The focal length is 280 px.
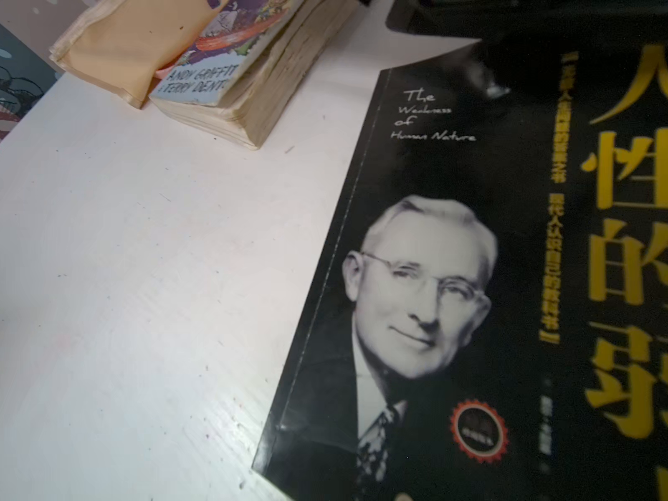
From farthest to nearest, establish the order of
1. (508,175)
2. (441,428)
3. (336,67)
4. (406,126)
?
(336,67) → (406,126) → (508,175) → (441,428)

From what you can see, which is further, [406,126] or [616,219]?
[406,126]

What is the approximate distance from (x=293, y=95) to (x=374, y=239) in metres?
0.12

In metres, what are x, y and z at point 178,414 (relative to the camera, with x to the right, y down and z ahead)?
(-0.077, 0.075, 0.129)

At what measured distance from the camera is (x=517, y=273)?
10.1 centimetres

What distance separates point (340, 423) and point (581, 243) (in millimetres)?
99

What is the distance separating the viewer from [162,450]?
0.411 feet

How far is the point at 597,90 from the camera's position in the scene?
0.373 feet

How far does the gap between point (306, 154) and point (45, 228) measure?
9.73 inches

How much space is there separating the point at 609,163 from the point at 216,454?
0.599 feet

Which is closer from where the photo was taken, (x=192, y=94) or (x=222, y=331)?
(x=222, y=331)

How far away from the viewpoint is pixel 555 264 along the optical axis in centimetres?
9.9

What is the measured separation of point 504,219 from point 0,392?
1.029ft

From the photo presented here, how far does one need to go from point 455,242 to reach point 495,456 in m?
0.06

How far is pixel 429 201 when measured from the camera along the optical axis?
121 mm

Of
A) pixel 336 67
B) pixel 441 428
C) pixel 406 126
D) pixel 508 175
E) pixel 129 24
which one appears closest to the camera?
pixel 441 428

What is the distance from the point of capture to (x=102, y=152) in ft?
0.80

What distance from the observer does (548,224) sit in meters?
0.10

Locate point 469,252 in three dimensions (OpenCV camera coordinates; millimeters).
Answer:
(49, 1, 108)

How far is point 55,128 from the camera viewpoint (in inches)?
11.92

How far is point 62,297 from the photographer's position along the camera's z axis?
18.3 centimetres

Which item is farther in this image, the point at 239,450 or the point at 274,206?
the point at 274,206

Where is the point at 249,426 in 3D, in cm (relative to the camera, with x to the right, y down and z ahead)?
(-3.7, 7.1, 11.6)
